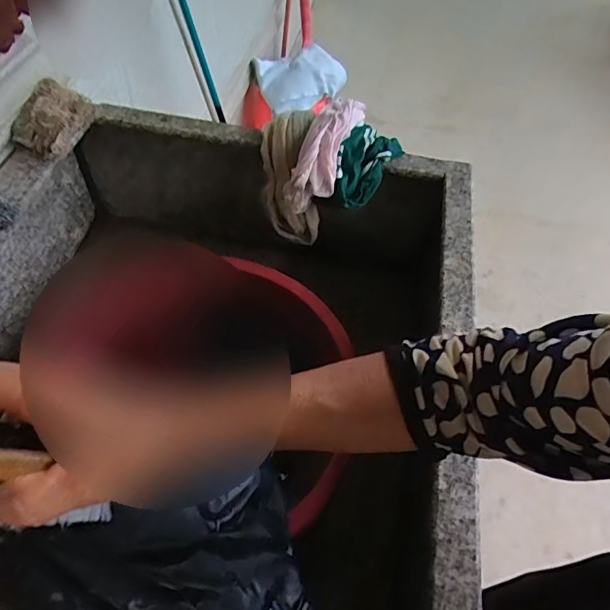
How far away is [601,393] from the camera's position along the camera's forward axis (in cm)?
23.0

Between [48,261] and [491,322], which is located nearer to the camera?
[48,261]

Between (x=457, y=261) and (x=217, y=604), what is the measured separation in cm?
41.1

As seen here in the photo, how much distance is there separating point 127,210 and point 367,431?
66.7cm

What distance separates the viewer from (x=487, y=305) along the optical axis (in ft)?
4.960

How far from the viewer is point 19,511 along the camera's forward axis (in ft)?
0.695

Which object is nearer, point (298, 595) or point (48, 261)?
point (298, 595)

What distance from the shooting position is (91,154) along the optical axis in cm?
73.9

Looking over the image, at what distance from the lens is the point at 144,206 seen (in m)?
0.805

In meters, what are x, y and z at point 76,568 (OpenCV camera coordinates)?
(-0.126, 0.145, 0.273)

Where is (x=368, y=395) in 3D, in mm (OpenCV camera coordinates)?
(37, 53, 288)

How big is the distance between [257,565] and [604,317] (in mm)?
299

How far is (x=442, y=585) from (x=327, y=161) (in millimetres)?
461

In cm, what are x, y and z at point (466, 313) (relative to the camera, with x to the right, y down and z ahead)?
(17.0, 0.9, 52.0)

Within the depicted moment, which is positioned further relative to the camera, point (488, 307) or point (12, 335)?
point (488, 307)

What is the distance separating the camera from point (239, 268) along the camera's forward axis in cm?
65.4

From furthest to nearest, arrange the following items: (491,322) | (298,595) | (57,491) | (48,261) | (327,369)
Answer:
(491,322)
(48,261)
(298,595)
(327,369)
(57,491)

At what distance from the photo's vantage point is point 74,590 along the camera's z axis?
267mm

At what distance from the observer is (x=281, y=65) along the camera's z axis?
5.172 feet

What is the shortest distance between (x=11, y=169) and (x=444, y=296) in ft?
1.797

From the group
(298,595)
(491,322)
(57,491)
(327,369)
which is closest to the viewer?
(57,491)

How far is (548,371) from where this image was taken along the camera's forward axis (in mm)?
257

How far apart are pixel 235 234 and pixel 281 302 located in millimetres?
227
